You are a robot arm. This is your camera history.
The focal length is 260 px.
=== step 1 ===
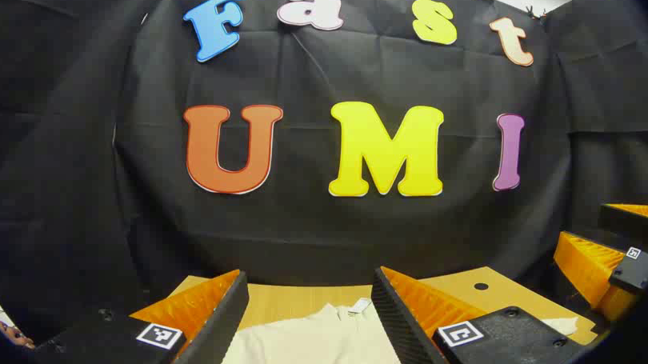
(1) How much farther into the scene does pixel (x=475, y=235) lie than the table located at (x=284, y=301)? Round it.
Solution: 4 in.
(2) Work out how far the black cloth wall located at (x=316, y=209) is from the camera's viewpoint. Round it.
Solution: 28 in.
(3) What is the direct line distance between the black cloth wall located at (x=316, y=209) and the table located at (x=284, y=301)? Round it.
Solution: 12 in.
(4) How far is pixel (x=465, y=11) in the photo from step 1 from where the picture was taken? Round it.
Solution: 27 in.
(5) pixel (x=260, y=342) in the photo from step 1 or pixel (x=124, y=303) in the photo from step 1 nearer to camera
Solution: Pixel (x=260, y=342) in the photo from step 1.
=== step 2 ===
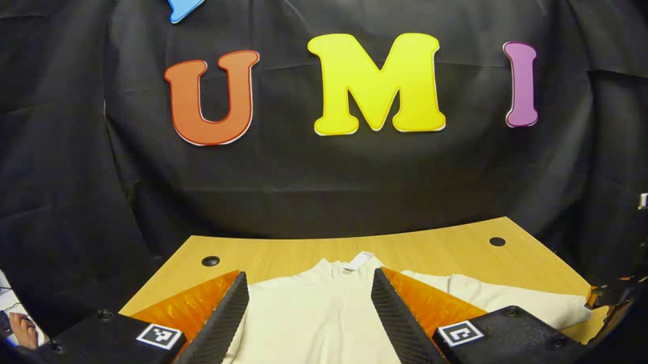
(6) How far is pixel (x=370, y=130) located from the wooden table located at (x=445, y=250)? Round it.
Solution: 17 in.
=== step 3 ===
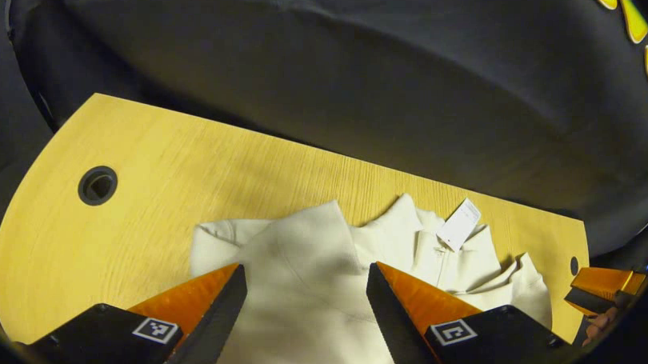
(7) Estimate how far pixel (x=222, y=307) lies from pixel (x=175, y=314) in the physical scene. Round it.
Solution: 1 in.
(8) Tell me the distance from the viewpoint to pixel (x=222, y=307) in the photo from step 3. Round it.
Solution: 4 in.
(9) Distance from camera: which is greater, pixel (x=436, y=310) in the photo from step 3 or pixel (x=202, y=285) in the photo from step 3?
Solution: Pixel (x=202, y=285) in the photo from step 3.
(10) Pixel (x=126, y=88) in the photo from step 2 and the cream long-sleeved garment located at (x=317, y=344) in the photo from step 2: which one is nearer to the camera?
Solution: The cream long-sleeved garment located at (x=317, y=344) in the photo from step 2.
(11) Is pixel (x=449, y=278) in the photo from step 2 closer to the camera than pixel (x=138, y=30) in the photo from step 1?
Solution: Yes.
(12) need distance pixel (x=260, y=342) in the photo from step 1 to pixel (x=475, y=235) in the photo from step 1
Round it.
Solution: 29 in.
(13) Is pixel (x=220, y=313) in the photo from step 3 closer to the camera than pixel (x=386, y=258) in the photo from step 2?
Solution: Yes.
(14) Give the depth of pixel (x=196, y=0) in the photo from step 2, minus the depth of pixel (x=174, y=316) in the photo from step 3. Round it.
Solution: 18 in.
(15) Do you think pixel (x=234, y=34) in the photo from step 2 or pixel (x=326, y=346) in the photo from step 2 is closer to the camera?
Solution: Pixel (x=326, y=346) in the photo from step 2.
